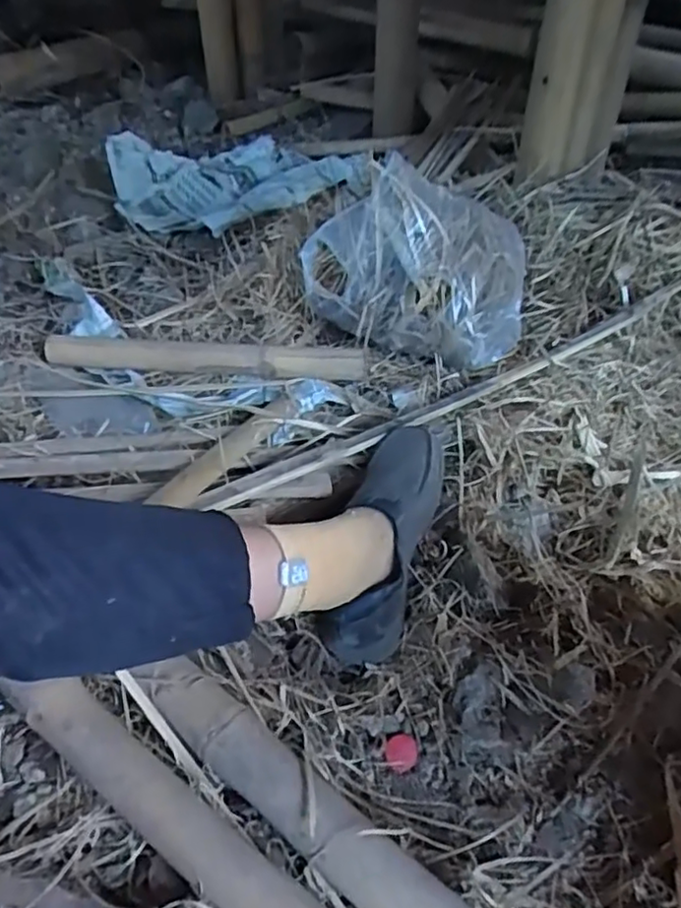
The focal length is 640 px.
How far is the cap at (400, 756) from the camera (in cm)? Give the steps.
Opposite edges: (401, 732), (400, 774)
Physical size ≈ 3.8 cm
Size in pixels = √((401 - 400)² + (774 - 732)²) = 42 px
Distance = focal length × physical size / size in pixels = 640 × 3.8 / 42 = 57.9 cm
